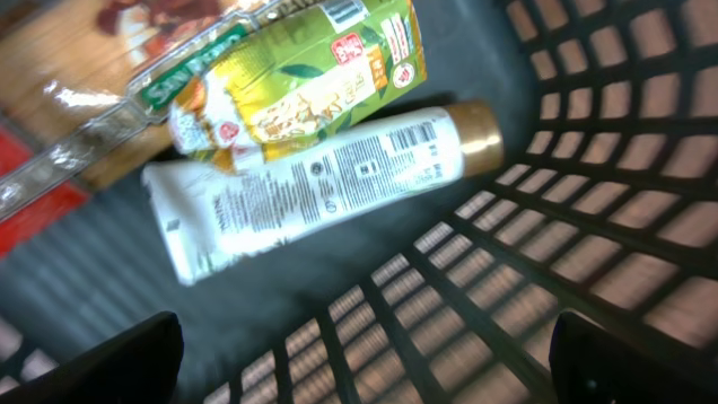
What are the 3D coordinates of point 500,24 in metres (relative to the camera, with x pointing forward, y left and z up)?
(0.242, -0.094, 0.118)

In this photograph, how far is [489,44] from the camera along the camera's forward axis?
0.249 m

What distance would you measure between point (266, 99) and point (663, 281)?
18.0cm

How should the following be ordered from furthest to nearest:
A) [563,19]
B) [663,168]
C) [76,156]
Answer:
[563,19]
[76,156]
[663,168]

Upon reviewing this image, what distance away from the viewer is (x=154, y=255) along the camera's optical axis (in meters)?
0.230

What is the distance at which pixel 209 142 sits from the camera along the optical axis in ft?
0.616

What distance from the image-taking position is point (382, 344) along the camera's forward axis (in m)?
0.189

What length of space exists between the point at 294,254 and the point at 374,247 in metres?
0.055

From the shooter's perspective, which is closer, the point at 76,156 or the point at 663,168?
the point at 663,168

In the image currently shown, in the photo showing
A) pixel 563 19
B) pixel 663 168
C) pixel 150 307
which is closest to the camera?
pixel 663 168

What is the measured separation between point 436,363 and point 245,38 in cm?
17.7

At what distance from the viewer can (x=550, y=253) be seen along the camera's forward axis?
0.171m

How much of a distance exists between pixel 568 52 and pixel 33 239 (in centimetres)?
33.2

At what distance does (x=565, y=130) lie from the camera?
8.98 inches

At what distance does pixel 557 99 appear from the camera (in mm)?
236

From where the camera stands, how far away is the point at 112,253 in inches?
8.81

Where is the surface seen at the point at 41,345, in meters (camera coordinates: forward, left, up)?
(0.213, 0.186, -0.084)

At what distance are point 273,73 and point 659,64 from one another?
0.183 metres

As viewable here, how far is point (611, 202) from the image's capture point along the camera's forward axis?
0.171 metres

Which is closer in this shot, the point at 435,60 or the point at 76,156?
the point at 76,156

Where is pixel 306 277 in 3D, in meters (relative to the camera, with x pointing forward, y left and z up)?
(0.252, 0.036, -0.052)

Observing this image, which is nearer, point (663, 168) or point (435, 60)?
point (663, 168)

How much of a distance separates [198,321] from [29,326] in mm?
90
